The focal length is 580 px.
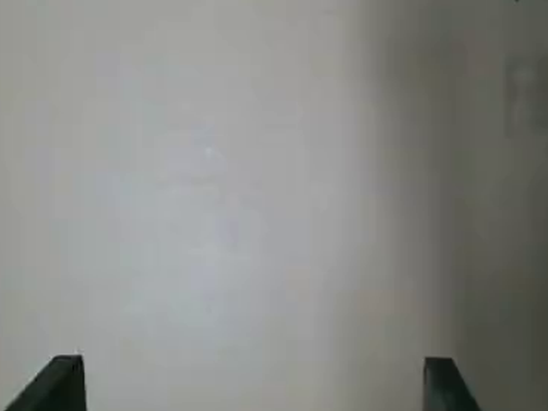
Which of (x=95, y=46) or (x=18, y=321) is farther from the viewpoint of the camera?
(x=18, y=321)

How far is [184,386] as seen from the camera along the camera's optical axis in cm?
67.6

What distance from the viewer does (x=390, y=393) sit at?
26.20 inches

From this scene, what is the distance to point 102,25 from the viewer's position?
1.907ft

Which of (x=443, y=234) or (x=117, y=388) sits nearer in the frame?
(x=443, y=234)

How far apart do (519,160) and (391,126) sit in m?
0.14

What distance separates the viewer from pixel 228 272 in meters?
0.64

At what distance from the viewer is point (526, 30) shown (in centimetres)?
56.3

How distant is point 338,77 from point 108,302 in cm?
35.4

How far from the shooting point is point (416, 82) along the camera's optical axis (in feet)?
1.90

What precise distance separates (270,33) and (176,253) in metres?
0.26

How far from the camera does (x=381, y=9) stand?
0.56 metres

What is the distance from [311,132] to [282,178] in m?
0.06

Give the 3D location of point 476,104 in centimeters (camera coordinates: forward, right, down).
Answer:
(58.3, 20.9, -10.5)

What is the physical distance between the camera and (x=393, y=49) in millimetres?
574

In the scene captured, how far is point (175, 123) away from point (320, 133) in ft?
0.50

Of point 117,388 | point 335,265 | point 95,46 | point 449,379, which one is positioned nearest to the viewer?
point 449,379

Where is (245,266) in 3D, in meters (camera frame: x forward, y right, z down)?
(0.636, -0.031, 0.067)

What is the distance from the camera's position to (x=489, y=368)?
0.65 metres

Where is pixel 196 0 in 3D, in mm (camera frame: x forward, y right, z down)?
(571, -78, -207)

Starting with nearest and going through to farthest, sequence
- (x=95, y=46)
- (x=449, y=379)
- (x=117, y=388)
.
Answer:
(x=449, y=379) → (x=95, y=46) → (x=117, y=388)

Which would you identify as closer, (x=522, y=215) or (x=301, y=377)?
(x=522, y=215)

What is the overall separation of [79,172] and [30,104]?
0.284 ft
